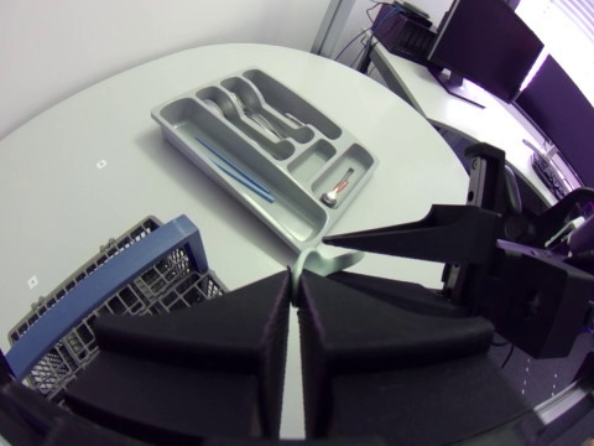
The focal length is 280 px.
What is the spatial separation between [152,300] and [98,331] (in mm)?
203

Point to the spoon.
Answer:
(328, 262)

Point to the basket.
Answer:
[108,309]

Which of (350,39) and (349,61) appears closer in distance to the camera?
(350,39)

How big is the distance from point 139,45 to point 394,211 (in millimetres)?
722

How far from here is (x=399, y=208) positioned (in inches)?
21.26

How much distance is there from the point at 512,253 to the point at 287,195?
1.217 ft

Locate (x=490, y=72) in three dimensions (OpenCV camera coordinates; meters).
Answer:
(0.936, -0.696, 0.961)

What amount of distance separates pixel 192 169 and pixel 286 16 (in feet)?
2.705

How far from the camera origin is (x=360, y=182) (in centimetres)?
49.5

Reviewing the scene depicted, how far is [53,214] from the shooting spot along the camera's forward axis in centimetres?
32.0

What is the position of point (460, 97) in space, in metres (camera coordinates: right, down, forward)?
(0.769, -0.569, 1.049)

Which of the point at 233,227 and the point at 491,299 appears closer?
the point at 491,299

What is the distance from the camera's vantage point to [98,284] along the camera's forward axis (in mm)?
126

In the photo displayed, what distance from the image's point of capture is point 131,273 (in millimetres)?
138

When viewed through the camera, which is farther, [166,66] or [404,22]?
[404,22]

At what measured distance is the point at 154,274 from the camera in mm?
231

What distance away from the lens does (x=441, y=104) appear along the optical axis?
0.921 metres

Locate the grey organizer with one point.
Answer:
(280, 213)

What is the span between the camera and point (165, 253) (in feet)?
0.511
